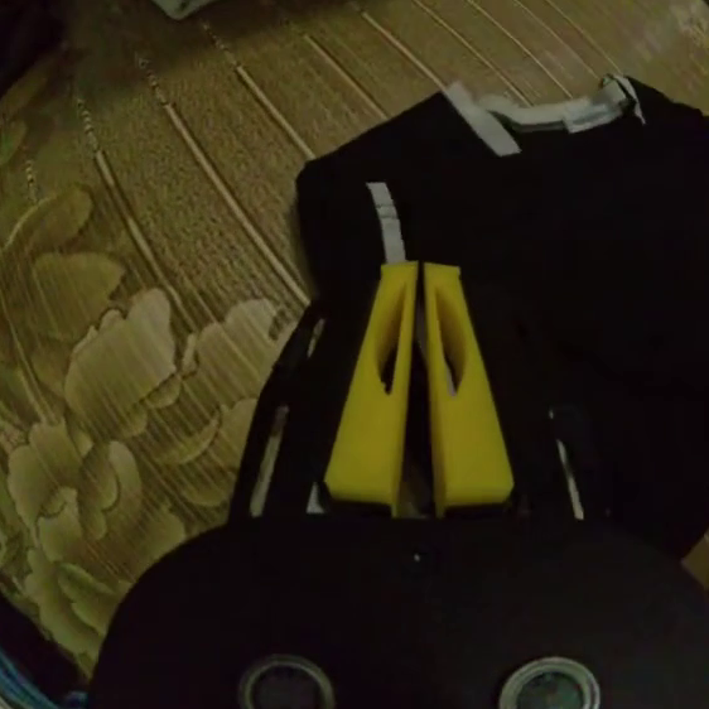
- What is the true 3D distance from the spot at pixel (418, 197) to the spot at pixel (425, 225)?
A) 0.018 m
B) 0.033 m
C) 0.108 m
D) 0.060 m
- A) 0.018 m
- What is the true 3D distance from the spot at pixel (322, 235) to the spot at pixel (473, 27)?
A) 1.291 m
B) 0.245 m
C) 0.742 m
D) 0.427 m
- B) 0.245 m
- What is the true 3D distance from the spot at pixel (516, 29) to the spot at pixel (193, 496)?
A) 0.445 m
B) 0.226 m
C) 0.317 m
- A) 0.445 m
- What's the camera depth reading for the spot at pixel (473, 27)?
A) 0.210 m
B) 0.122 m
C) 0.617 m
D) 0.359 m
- A) 0.210 m
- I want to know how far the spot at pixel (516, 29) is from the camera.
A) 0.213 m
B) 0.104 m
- A) 0.213 m
